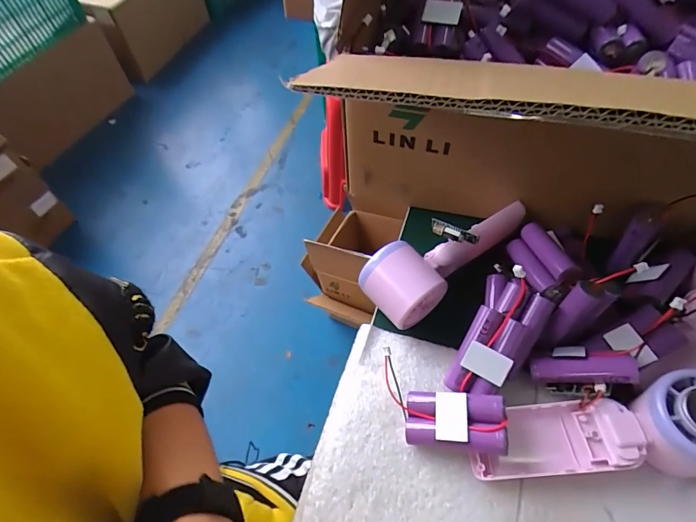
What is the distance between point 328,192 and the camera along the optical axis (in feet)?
4.532

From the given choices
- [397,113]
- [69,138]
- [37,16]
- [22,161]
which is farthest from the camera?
[69,138]

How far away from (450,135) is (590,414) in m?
0.229

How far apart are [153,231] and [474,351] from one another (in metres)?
1.343

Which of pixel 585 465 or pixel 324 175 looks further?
pixel 324 175

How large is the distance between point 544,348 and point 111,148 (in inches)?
69.39

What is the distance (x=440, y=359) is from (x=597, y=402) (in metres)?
0.108

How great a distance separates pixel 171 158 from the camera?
158.0 cm

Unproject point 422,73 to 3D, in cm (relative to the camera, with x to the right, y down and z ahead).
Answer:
(5.4, -13.6, 27.9)

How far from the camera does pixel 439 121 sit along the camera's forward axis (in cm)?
30.7

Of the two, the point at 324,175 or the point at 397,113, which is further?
the point at 324,175

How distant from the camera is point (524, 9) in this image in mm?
323

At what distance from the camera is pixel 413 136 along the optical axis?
33.2 centimetres

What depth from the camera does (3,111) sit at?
4.481 feet

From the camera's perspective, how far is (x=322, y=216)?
141.3cm

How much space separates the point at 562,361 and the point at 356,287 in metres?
0.636

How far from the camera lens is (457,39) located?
1.154 ft

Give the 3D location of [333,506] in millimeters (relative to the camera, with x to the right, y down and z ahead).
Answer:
(-10, 163, 256)

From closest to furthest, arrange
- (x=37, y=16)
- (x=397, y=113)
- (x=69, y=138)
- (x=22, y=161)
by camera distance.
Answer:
(x=397, y=113) < (x=22, y=161) < (x=37, y=16) < (x=69, y=138)

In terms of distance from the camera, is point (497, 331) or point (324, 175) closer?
point (497, 331)

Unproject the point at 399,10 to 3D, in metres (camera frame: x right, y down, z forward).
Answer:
(0.051, -0.249, 0.384)

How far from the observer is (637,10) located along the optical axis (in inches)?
12.41

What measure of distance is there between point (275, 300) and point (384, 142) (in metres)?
0.902
